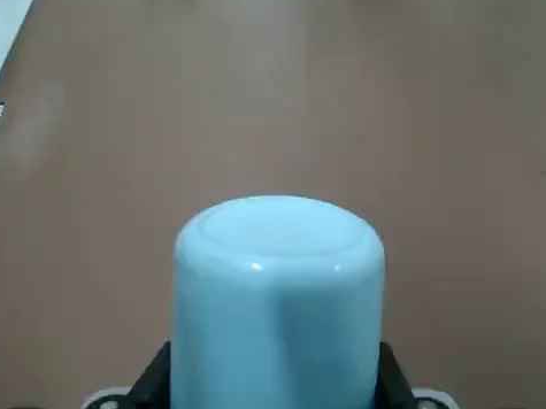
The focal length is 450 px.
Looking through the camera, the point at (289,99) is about 56.7 centimeters away.
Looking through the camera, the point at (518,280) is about 40.7 centimeters away.
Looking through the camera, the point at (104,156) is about 54.2 centimeters away.
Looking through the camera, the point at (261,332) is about 9.8 centimeters away.
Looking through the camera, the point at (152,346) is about 41.1 centimeters away.
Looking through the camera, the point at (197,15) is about 68.1 centimeters away.
